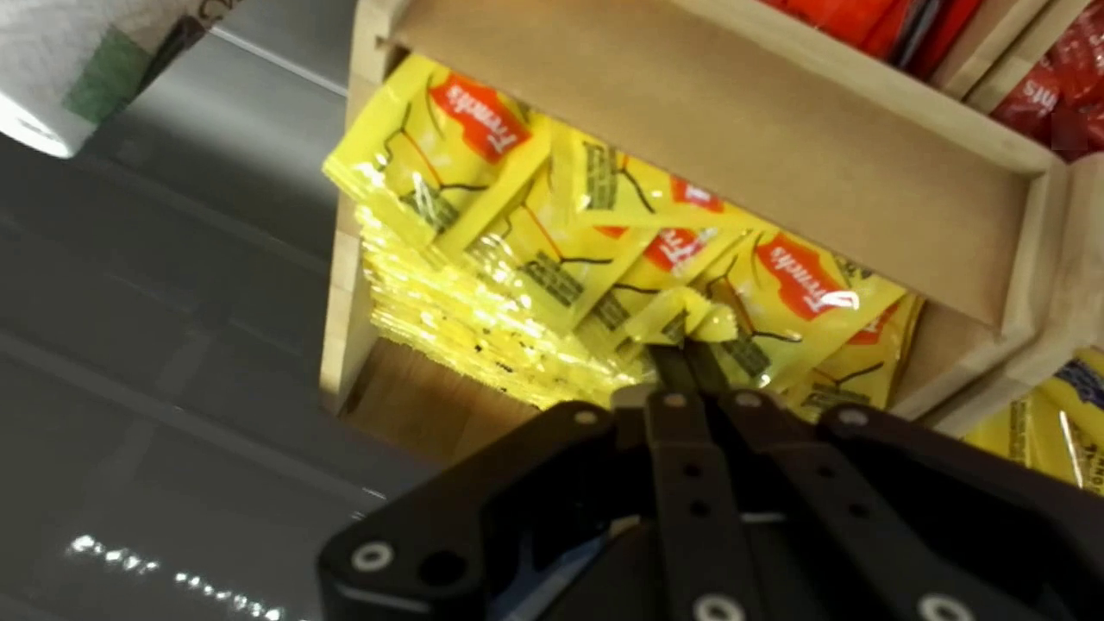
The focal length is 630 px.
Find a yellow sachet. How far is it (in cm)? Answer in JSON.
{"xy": [803, 296], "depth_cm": 15.8}
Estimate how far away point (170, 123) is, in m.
0.369
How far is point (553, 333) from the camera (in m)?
0.179
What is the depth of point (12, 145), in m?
0.355
